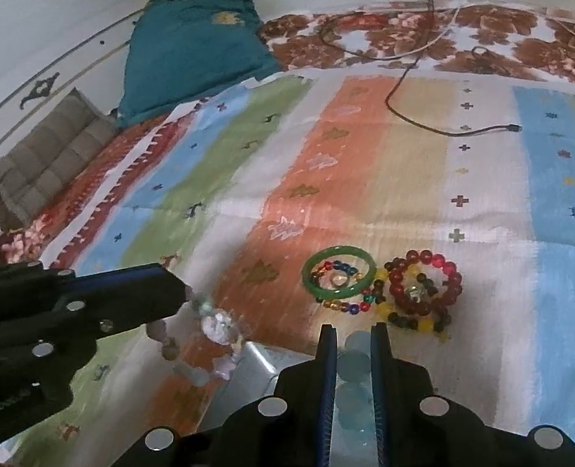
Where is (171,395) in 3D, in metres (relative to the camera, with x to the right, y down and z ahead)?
(-0.114, 0.147, 0.308)

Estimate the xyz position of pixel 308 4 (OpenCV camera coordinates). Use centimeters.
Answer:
(3.1, -70.2, 97.2)

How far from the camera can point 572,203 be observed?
327 mm

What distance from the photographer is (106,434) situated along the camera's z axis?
292 mm

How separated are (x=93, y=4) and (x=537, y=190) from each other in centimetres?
126.5

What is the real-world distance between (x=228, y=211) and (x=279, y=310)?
0.178 metres

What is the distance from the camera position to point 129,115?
824 mm

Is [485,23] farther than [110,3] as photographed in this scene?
No

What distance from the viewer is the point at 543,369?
22.8 centimetres

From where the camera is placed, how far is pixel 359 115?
56.7cm

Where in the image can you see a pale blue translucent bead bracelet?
(355,399)

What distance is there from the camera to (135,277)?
0.463 ft

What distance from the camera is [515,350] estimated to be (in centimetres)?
24.8

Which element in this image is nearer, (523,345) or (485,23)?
(523,345)

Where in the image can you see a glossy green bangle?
[338,273]

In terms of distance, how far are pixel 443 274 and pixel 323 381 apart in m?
0.275

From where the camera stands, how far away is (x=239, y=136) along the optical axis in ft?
2.053

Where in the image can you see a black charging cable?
(389, 100)

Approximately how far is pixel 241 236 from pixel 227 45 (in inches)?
24.86

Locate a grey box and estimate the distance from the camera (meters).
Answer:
[255, 372], 0.268 meters

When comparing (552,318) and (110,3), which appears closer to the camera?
(552,318)
